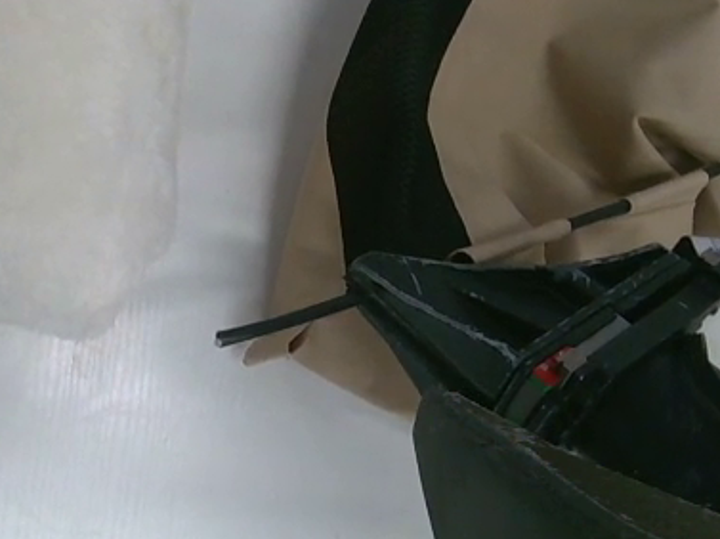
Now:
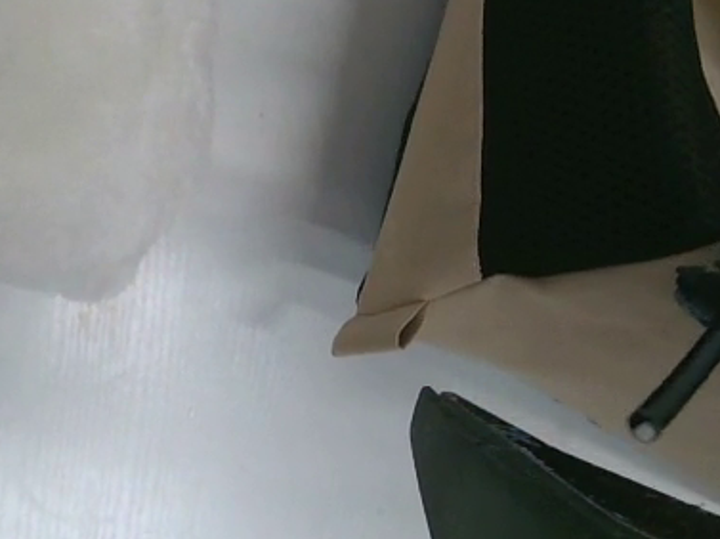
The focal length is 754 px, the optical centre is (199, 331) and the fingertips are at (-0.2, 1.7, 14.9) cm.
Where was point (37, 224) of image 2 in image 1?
[33, 277]
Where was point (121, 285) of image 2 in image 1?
[102, 328]
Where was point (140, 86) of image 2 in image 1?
[115, 175]
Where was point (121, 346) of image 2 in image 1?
[107, 383]
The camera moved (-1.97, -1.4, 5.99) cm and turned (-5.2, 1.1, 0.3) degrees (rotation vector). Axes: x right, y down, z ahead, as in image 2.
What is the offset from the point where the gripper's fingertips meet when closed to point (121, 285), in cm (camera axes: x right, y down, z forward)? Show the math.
Same point in image 1: (102, 328)
Lens distortion: small
With the camera's turn undone = (102, 328) rotated by (5.2, -1.1, -0.3) degrees = (87, 260)
Parallax in x = 87 - 121 = -34 px
Pixels from centre = 87 - 199 = -112 px
Depth = (focal length × move right - pixels from centre × move ahead) / parallax = (754 × (-1.97) - (-112) × 5.99) / (-34) = (-1485.38 - (-670.88)) / (-34) = -814.5 / (-34) = 24.0 cm
Right of the camera = (x - centre x) × depth / focal length = (121 - 199) × 24.0 / 754 = -2.5 cm
Down from the camera = (y - centre y) × depth / focal length = (285 - 331) × 24.0 / 754 = -1.5 cm
From the fingertips = (right, down, depth) - fingertips = (-2.5, -1.5, 24.0) - (-0.2, 1.7, 14.9) = (-2.3, -3.2, 9.1) cm
If I closed now, would that point be between the fingertips? no
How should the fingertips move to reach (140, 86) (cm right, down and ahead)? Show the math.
Same point in image 1: (115, 175)
Lens distortion: small
With the camera's turn undone = (115, 175) rotated by (5.2, -1.1, -0.3) degrees = (97, 102)
Parallax in x = 97 - 140 = -43 px
Pixels from centre = 97 - 199 = -102 px
Depth = (focal length × move right - pixels from centre × move ahead) / parallax = (754 × (-1.97) - (-102) × 5.99) / (-43) = (-1485.38 - (-610.98)) / (-43) = -874.4 / (-43) = 20.3 cm
Right of the camera = (x - centre x) × depth / focal length = (140 - 199) × 20.3 / 754 = -1.6 cm
Down from the camera = (y - centre y) × depth / focal length = (86 - 331) × 20.3 / 754 = -6.6 cm
From the fingertips = (right, down, depth) - fingertips = (-1.6, -6.6, 20.3) - (-0.2, 1.7, 14.9) = (-1.4, -8.3, 5.4) cm
If I closed now, would that point be between the fingertips? no
